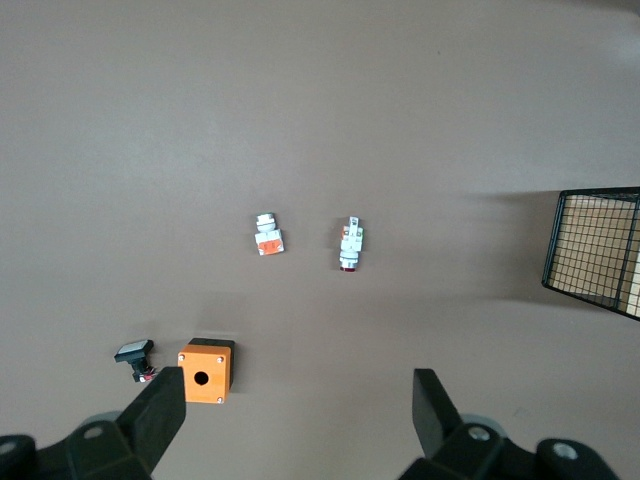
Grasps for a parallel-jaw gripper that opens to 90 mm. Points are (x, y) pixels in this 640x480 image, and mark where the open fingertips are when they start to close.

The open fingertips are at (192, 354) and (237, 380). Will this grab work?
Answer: No

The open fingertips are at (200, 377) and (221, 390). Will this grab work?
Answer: No

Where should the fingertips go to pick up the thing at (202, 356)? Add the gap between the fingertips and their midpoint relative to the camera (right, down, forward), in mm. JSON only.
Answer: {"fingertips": [[186, 375], [241, 377]], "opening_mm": 87, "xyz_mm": [-172, 208, 608]}

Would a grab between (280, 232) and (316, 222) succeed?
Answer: No

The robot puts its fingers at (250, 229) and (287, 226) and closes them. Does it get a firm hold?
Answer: Yes

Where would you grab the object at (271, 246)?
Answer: [[251, 237], [286, 229]]

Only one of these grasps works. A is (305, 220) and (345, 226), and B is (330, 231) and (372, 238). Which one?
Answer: B

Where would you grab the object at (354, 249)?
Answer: [[334, 240], [364, 246]]

